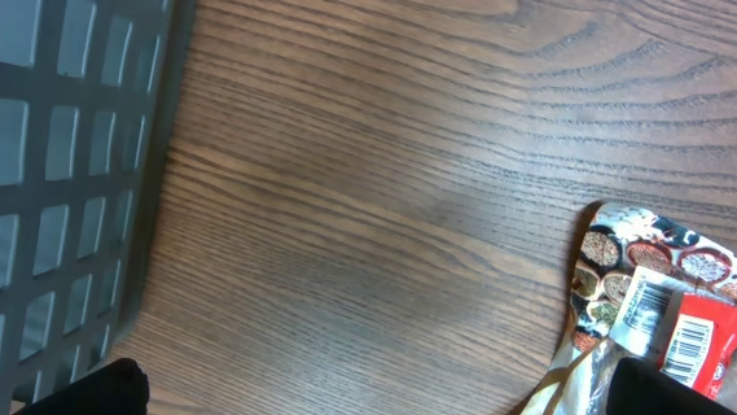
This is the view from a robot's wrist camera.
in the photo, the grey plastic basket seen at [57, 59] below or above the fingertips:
above
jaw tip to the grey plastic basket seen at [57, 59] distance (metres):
0.14
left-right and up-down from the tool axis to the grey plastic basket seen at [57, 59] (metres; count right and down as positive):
(-0.10, -0.06)
